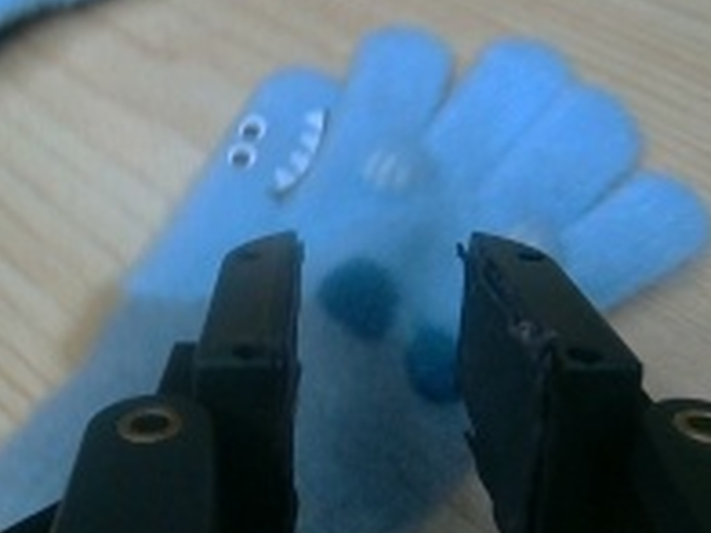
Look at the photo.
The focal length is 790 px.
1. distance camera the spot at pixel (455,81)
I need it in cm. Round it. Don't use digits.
Seventeen centimetres
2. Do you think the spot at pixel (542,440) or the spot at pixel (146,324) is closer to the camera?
The spot at pixel (542,440)
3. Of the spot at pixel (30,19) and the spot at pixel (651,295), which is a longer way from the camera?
The spot at pixel (30,19)
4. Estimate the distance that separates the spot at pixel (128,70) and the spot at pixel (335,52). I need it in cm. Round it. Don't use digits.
Five centimetres
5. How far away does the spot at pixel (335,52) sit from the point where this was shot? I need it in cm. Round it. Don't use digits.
Eighteen centimetres
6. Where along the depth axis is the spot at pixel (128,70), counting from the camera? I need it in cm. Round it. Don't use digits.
Seventeen centimetres
